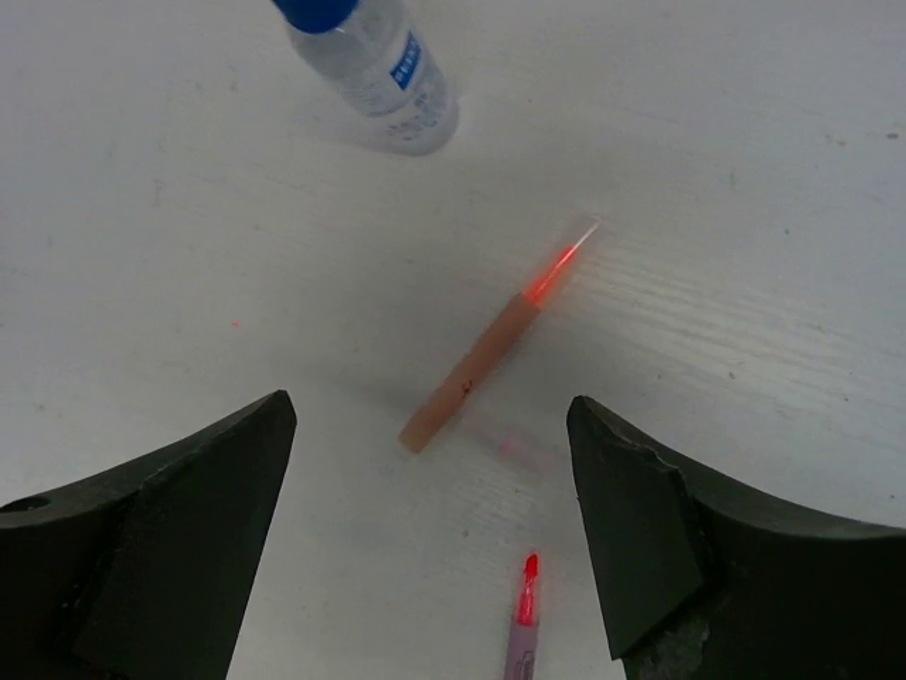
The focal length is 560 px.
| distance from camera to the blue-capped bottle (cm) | 14.8 |
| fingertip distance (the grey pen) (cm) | 12.1 |
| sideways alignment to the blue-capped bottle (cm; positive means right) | -1.8 |
